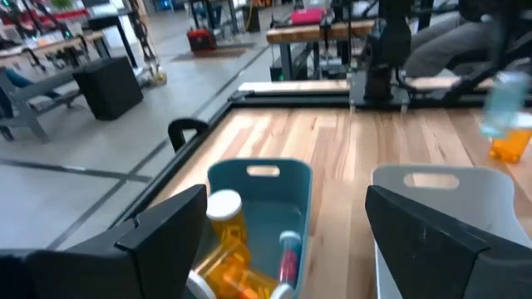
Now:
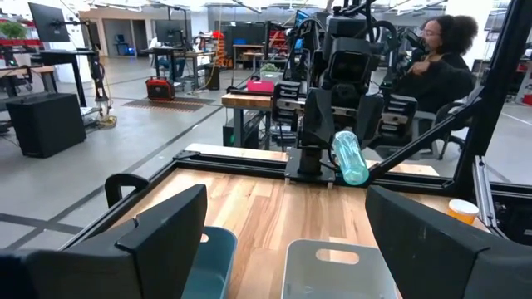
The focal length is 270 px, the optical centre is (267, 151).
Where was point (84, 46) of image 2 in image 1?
[123, 5]
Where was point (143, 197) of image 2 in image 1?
[204, 140]
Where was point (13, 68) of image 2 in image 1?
[70, 39]
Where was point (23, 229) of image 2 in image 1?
[111, 182]
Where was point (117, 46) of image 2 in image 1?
[154, 2]
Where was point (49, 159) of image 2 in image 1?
[117, 121]
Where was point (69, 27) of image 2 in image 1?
out of view
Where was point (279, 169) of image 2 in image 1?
[342, 97]
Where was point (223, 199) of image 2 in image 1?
[285, 135]
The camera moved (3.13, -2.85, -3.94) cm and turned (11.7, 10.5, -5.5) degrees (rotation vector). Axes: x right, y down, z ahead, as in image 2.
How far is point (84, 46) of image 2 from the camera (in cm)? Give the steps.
Match in image 1: (123, 5)
Lens distortion: small
With the camera's turn undone = (123, 5) rotated by (-11.7, -10.5, 5.5) degrees = (83, 43)
Parallax in y = 43 - 46 = -3 px, too small to triangulate
Estimated depth: about 391.0 cm
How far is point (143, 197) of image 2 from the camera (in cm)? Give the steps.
Match in image 1: (204, 140)
Lens distortion: small
With the camera's turn undone = (204, 140) rotated by (-11.7, -10.5, 5.5) degrees = (146, 188)
Parallax in y = 188 - 197 = -9 px, too small to triangulate
Estimated depth: about 61.0 cm
